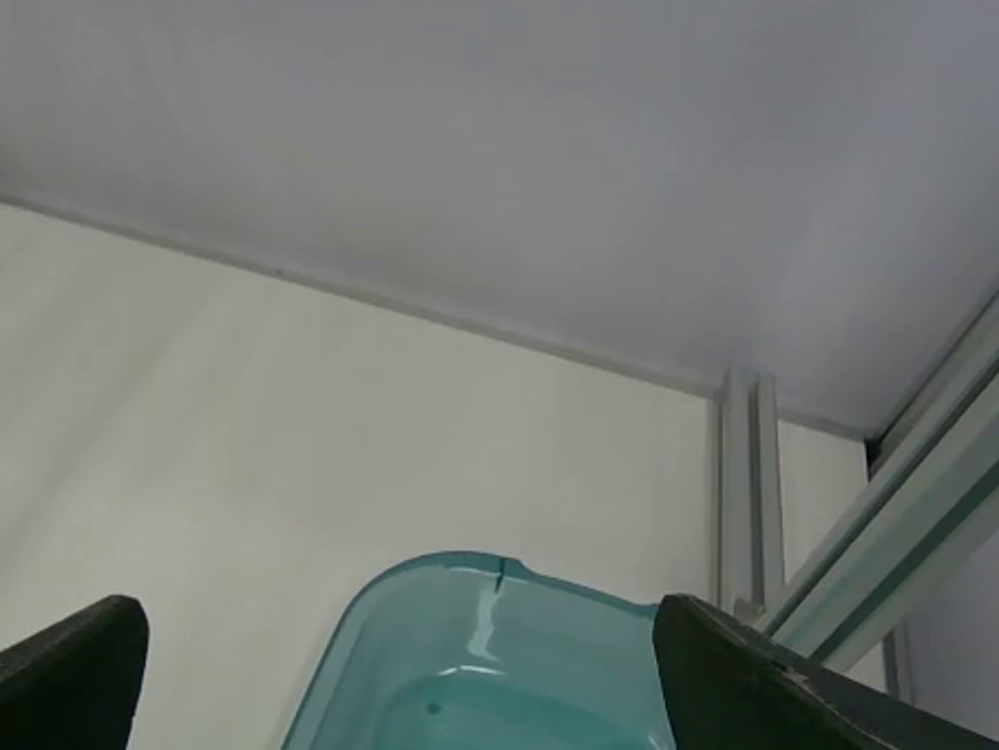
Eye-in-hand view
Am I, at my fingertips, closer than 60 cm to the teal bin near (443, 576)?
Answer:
Yes
